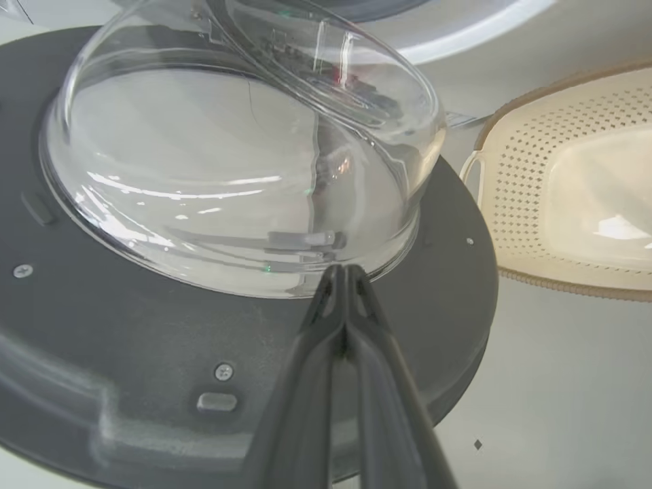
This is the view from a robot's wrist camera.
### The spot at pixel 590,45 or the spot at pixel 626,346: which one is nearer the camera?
the spot at pixel 590,45

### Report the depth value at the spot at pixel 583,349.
~41.8 centimetres

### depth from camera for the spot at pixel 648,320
~35.6 centimetres

